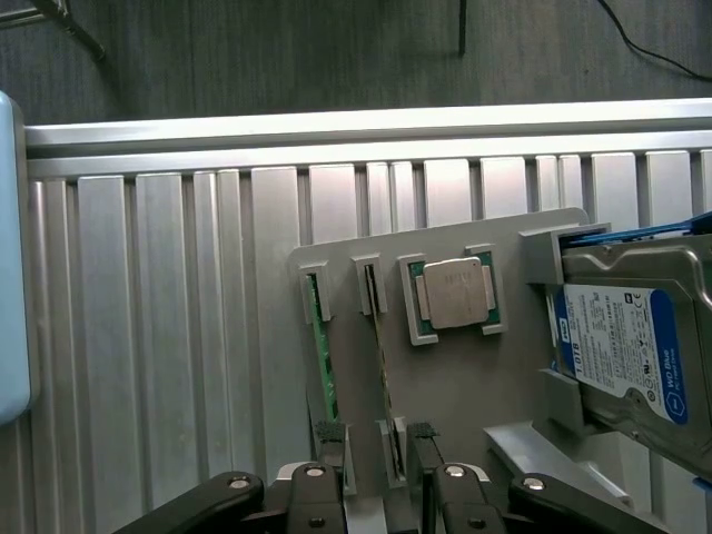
From the small square silver processor chip seen at (x=456, y=292) to the ram seen at (x=383, y=356) it is 6.3 cm.
The depth of the small square silver processor chip seen at (x=456, y=292) is 28.3 cm.
The depth of the blue-white label seen at (x=623, y=345) is 21.6 cm.
From pixel (x=32, y=266) to the blue-white label seen at (x=623, y=345) it is 36.1 cm.
In this image, the depth of pixel (x=116, y=108) is roughly 111.7 cm.
As the crow flies, pixel (x=116, y=108) to pixel (x=55, y=162) is 98.4 cm.
